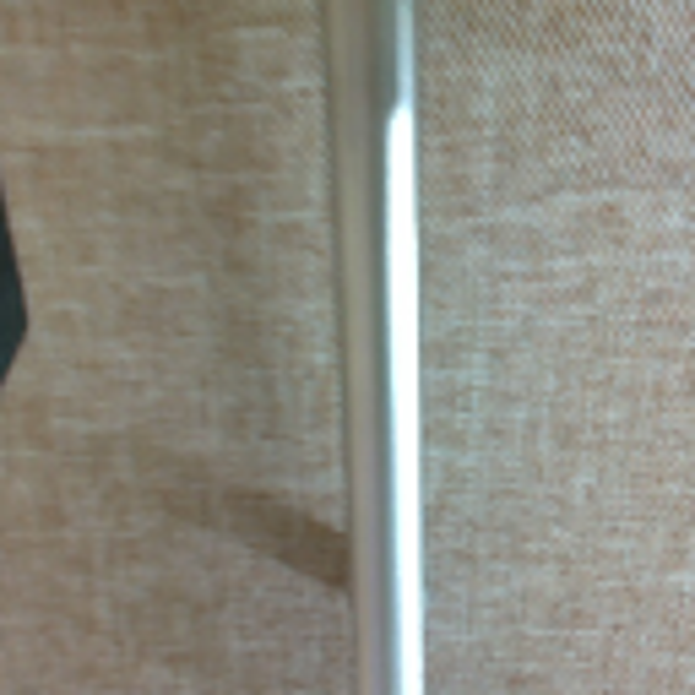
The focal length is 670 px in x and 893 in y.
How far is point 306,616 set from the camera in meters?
0.51

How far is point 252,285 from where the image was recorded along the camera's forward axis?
0.43 m

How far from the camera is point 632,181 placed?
40.3 centimetres

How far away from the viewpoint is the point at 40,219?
427 millimetres

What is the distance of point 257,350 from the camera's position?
447 mm

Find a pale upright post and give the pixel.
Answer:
(382,355)

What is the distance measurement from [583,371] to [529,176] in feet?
0.34

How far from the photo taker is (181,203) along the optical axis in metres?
0.42

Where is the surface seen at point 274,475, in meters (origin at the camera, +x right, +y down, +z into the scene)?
(-0.052, 0.068, 0.474)

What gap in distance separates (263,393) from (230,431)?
32 mm

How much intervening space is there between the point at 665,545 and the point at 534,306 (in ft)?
0.55

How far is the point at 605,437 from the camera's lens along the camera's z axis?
0.45 meters

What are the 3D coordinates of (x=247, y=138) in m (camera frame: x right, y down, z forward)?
(-0.062, -0.095, 0.409)

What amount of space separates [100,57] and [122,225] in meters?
0.08

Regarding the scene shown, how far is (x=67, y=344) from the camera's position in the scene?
0.45 metres
